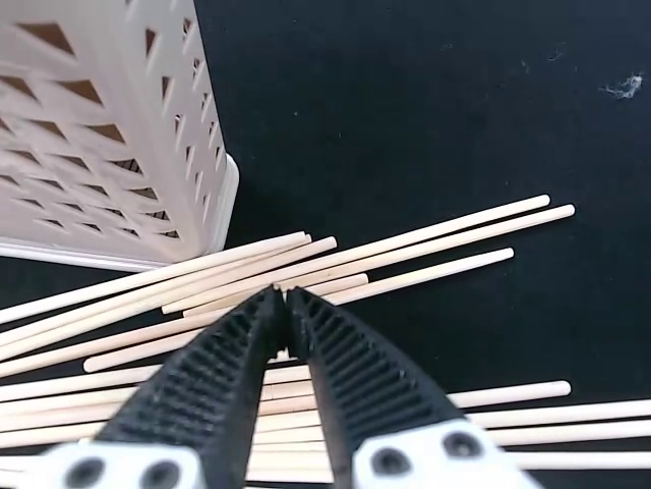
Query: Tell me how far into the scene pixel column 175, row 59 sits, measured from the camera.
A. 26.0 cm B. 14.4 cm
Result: B. 14.4 cm
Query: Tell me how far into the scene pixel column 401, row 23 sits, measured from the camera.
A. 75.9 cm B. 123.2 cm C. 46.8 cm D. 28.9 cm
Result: D. 28.9 cm
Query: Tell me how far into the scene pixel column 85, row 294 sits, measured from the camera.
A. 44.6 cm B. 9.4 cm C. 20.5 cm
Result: C. 20.5 cm
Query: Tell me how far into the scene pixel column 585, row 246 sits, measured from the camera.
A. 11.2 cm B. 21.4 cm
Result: B. 21.4 cm
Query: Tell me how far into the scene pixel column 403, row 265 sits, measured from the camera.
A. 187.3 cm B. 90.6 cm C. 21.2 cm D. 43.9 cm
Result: C. 21.2 cm
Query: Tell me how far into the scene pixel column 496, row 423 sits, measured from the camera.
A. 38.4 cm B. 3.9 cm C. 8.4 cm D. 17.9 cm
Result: D. 17.9 cm
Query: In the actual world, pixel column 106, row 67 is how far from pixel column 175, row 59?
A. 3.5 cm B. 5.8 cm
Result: A. 3.5 cm
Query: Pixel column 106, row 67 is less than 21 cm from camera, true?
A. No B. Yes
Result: B. Yes
